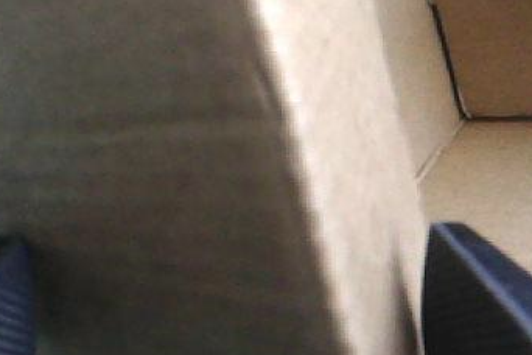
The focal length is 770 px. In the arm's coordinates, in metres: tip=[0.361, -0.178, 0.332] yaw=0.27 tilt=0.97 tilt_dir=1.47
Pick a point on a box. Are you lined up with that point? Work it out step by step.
Box: at (119, 8)
Spot straight below the gripper: (231, 285)
Gap right in the image ≈ -0.034 m
Gap up in the image ≈ 0.020 m
Image right, in the arm's axes = (cos(yaw), sin(yaw)) = (cos(0.27), sin(0.27)) = (0.964, 0.267)
Image up, in the arm's axes = (-sin(yaw), cos(yaw)) = (-0.267, 0.964)
Move = gap right × image right + gap up × image up = -0.034 × (0.964, 0.267) + 0.020 × (-0.267, 0.964) = (-0.038, 0.010) m
New position = tip + move = (0.361, -0.178) + (-0.038, 0.010) = (0.323, -0.168) m
Distance to move = √((-0.038)² + 0.010²) = 0.039 m
Lined up (within 0.02 m)? 0.039 ≥ 0.02, so no
